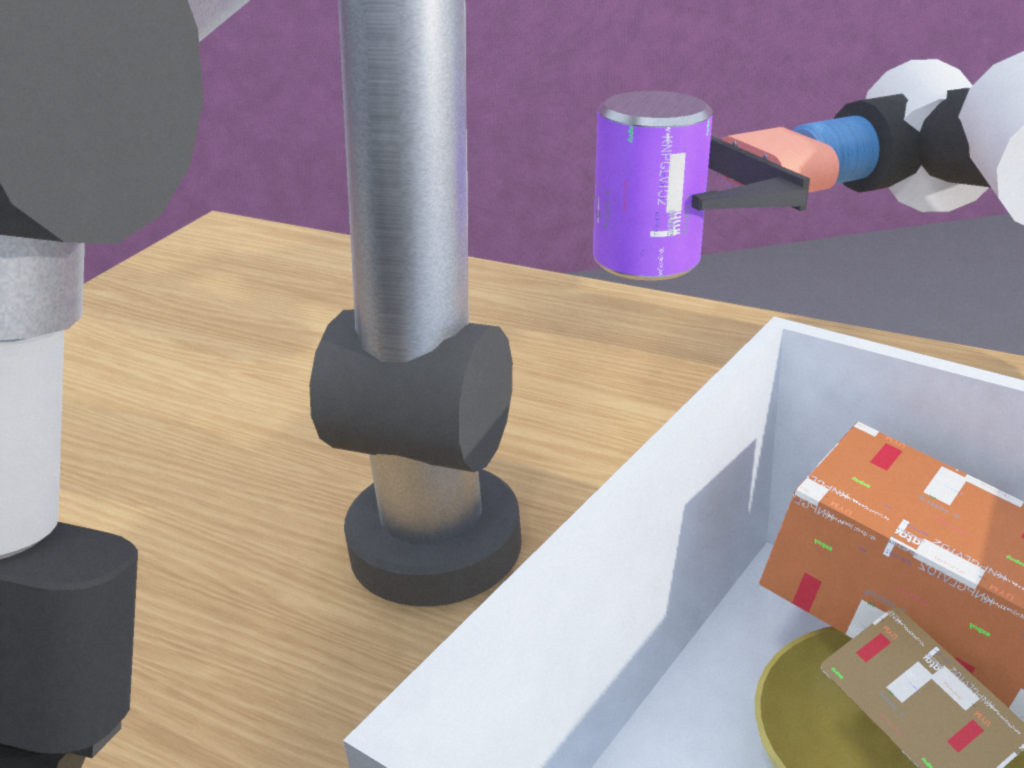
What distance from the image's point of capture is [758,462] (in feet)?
2.25

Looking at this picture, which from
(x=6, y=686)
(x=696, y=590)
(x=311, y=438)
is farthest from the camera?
(x=311, y=438)

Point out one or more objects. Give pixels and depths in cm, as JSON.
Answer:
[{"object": "can", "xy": [650, 183], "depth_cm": 69.8}]

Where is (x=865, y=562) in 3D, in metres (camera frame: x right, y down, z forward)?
(0.180, 0.091, 0.557)

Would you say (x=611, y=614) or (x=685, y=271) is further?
(x=685, y=271)

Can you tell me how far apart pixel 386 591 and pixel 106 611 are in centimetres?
39.2

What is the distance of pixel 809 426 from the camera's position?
677mm

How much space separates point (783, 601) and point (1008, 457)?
0.549 ft

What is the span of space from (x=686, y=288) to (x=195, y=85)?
2.71m

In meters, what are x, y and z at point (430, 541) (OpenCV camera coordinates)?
(-0.053, 0.103, 0.714)

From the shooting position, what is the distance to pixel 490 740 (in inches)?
19.35

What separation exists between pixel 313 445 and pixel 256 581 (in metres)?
0.16

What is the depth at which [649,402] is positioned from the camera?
2.961ft

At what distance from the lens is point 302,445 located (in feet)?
2.90

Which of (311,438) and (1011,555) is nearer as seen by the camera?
(1011,555)

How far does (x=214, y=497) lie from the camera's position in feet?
2.73

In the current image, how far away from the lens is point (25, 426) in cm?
32.0

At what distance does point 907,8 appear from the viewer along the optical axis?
2.86 metres
